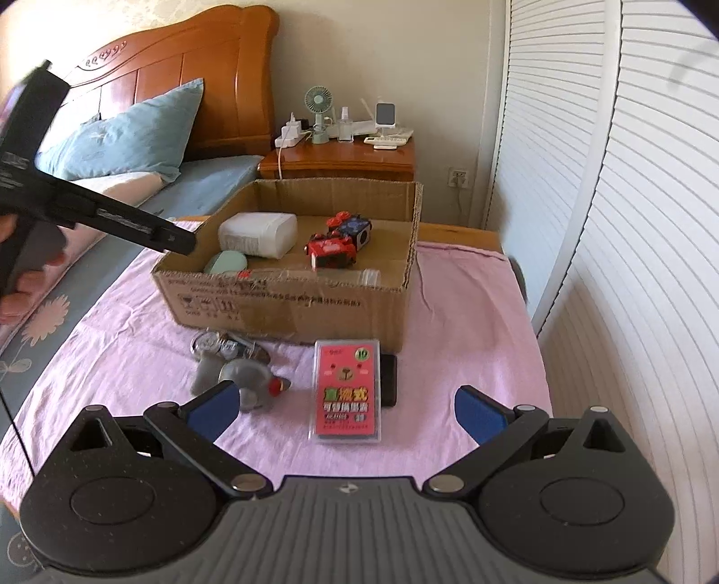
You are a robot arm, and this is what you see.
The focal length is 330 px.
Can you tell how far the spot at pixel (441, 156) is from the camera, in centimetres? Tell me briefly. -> The depth of the spot at pixel (441, 156) is 120.0cm.
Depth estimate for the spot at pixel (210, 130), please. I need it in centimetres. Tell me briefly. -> The scene depth at the spot at pixel (210, 130) is 103.6cm.
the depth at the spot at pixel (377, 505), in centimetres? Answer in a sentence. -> The z-distance from the camera to the spot at pixel (377, 505) is 5.1cm.
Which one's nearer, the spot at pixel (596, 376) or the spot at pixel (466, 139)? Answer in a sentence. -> Between the spot at pixel (596, 376) and the spot at pixel (466, 139), the lens is nearest to the spot at pixel (596, 376).
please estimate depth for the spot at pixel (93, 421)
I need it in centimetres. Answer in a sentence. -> From the lens, the spot at pixel (93, 421) is about 6.8cm away.
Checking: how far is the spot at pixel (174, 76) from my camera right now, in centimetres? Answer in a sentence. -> From the viewpoint of this photo, the spot at pixel (174, 76) is 92.4cm away.
